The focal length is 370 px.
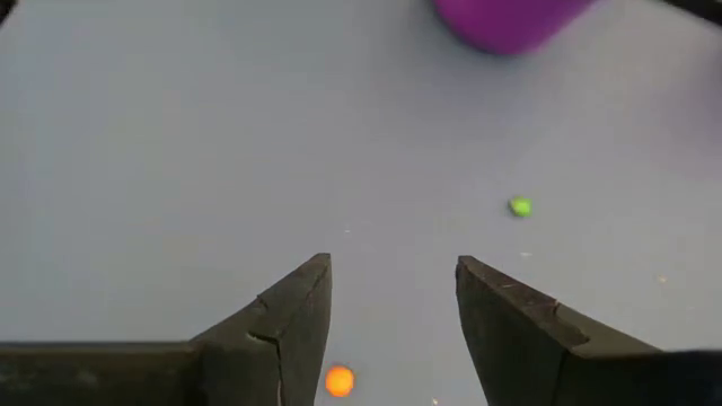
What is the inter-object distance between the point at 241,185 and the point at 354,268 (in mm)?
85

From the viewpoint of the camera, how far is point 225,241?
208mm

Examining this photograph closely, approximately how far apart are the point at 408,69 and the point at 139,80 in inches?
7.28

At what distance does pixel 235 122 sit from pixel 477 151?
170mm

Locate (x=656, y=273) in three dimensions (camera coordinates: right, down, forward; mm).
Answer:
(217, 51, 267)

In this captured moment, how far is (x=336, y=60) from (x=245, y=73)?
0.066 meters

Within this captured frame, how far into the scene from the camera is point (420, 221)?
23.9 cm

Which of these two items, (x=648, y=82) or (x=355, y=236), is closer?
(x=355, y=236)

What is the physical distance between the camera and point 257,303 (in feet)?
0.234

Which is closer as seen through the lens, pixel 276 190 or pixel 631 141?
pixel 276 190

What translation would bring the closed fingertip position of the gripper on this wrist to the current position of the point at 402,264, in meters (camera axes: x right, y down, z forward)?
(0.014, 0.018, 0.117)

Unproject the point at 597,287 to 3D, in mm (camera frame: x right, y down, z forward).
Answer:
(163, 57, 252)

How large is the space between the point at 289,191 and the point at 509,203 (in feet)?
0.501

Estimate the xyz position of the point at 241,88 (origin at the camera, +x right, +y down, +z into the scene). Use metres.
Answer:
(-0.080, -0.077, 0.242)

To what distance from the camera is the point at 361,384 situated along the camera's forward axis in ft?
0.653

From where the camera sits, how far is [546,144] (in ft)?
0.932

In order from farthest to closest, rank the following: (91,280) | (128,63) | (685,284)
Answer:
1. (685,284)
2. (128,63)
3. (91,280)

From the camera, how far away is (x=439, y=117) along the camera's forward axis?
0.884 ft

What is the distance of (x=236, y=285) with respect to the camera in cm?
20.1

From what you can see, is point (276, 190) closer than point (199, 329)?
No

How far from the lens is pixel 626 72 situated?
13.15 inches

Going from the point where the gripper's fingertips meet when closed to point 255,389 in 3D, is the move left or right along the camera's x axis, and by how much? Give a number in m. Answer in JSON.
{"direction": "left", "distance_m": 0.024}

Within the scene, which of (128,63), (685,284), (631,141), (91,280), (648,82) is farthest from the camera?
(648,82)

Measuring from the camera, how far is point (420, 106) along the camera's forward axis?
0.269 meters

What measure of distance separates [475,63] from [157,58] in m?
0.234

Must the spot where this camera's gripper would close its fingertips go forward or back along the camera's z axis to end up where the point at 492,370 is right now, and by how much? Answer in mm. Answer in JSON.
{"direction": "back", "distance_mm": 26}

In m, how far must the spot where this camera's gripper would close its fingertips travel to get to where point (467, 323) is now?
0.025
